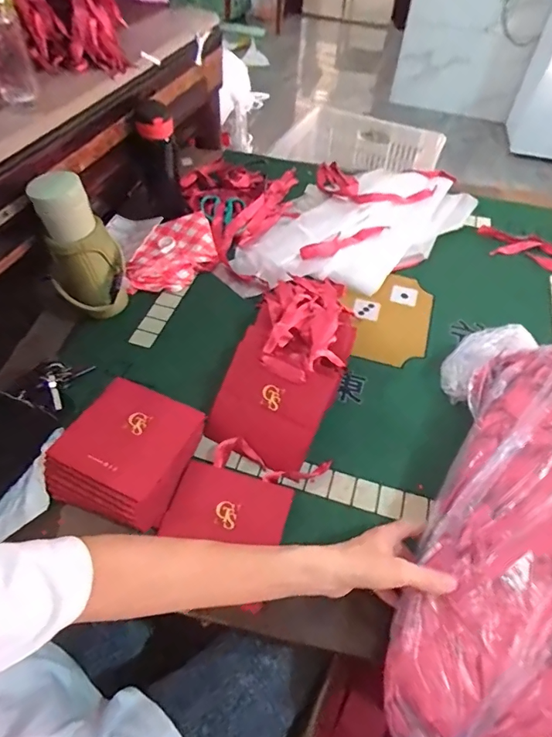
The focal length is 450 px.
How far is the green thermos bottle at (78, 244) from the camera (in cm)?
68.3
